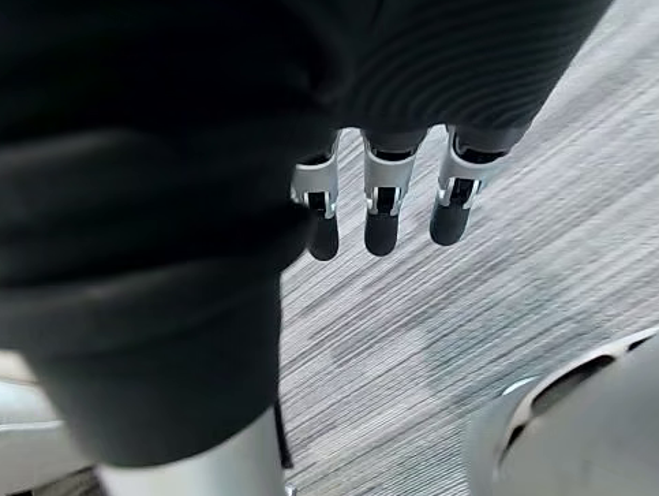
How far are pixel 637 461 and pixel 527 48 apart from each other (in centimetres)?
15.9

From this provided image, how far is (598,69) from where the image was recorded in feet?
1.732

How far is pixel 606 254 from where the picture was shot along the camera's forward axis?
0.482m

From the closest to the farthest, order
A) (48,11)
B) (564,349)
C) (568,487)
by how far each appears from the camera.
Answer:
(48,11)
(568,487)
(564,349)

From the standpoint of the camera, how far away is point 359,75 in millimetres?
62

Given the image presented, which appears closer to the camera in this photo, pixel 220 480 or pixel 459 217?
pixel 220 480

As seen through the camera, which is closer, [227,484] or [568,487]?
[227,484]

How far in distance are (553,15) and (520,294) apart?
0.512 m

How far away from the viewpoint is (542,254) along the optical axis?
516 mm

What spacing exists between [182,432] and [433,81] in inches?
2.64

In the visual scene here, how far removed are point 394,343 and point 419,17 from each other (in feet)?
1.835

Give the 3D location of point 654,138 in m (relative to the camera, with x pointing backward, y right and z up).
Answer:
(-0.483, 0.386, 0.130)

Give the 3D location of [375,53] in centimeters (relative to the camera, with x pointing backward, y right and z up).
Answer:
(-6.0, 0.7, 2.7)

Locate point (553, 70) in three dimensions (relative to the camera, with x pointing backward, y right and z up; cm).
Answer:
(-7.7, 4.1, 3.2)

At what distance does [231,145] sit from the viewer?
5.1cm

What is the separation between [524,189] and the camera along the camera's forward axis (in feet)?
1.775

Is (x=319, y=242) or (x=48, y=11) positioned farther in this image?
(x=319, y=242)

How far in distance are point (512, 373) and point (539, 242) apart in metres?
0.171

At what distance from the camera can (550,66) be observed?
0.244 feet

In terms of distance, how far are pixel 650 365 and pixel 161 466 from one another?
0.192 metres

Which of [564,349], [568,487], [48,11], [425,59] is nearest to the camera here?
[48,11]

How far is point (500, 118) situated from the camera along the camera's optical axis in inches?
3.29

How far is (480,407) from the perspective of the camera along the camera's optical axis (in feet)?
1.677
